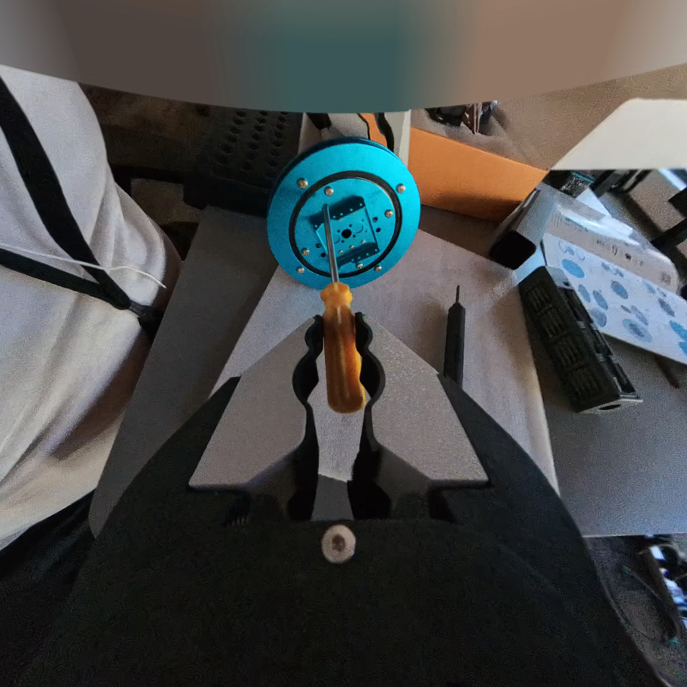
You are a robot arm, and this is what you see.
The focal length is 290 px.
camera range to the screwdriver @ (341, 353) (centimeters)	13.5
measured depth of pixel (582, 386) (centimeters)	28.9
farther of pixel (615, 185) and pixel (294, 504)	pixel (615, 185)
